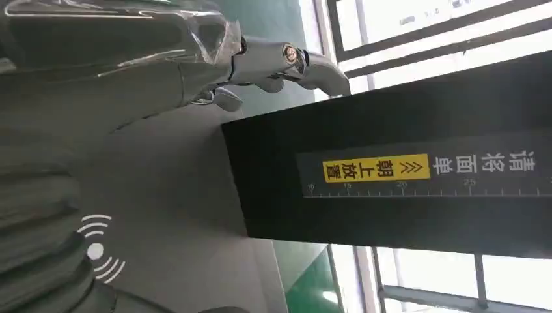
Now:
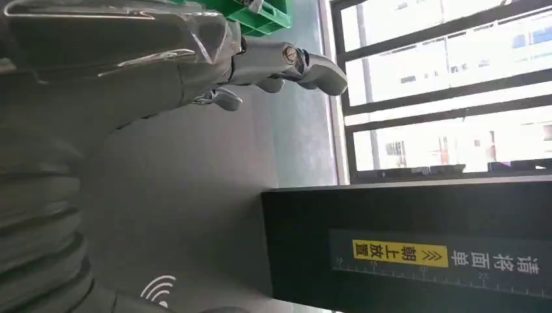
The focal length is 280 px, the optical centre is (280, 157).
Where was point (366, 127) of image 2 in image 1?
[363, 71]
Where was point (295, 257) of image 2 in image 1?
[266, 191]
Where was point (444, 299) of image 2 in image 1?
[426, 215]
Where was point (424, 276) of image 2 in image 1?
[403, 191]
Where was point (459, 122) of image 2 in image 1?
[460, 56]
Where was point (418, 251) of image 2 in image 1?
[395, 164]
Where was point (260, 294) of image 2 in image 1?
[231, 234]
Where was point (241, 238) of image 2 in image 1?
[201, 172]
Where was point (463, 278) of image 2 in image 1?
[446, 187]
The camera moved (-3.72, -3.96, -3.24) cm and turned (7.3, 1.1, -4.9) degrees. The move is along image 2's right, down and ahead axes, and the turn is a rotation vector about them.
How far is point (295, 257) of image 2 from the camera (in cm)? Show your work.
Match in image 1: (266, 191)
Lens distortion: small
Corrected for the turn = (266, 191) rotated by (-7.3, -1.1, 4.9) degrees = (256, 226)
Shift in x = 256 − 295 = -39 px
Pixels from centre = 256 − 280 = -24 px
Depth = (focal length × move right − pixels from centre × move ahead) / shift = (280 × (-3.72) − (-24) × (-3.24)) / (-39) = (-1041.6 − 77.76) / (-39) = -1119.36 / (-39) = 28.7 cm
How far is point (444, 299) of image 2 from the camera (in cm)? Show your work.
Match in image 1: (426, 215)
Lens distortion: small
Corrected for the turn = (426, 215) rotated by (-7.3, -1.1, 4.9) degrees = (417, 265)
Shift in y = 265 − 299 = -34 px
Pixels from centre = 265 − 157 = 108 px
Depth = (focal length × move down − pixels from centre × move ahead) / shift = (280 × (-3.96) − 108 × (-3.24)) / (-34) = (-1108.8 − (-349.92)) / (-34) = -758.88 / (-34) = 22.3 cm
